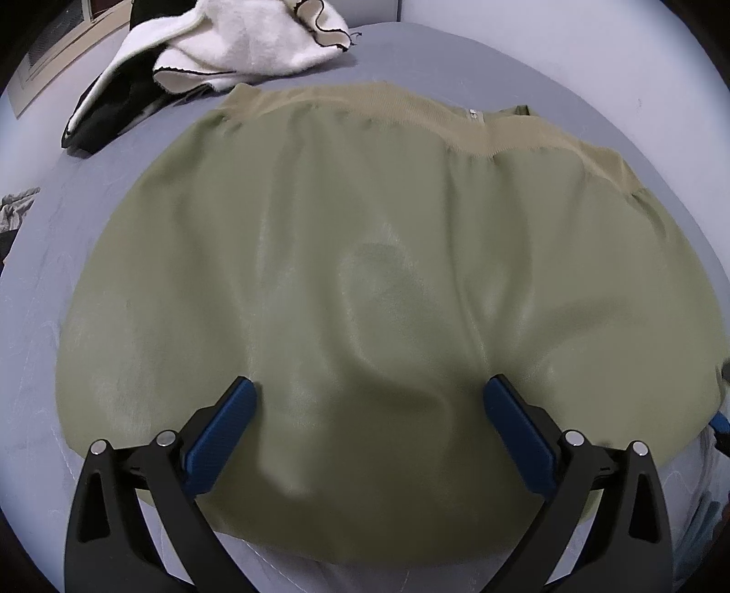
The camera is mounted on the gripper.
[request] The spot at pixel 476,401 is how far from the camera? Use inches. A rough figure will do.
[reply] 4 in
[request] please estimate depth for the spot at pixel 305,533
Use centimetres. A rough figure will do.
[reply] 8 cm
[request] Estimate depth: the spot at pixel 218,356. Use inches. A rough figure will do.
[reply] 5 in
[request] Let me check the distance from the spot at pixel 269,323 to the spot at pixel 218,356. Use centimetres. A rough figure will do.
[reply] 3 cm
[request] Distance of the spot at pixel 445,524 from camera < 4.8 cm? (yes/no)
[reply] No
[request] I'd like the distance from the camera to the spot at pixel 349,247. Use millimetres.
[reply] 139 mm
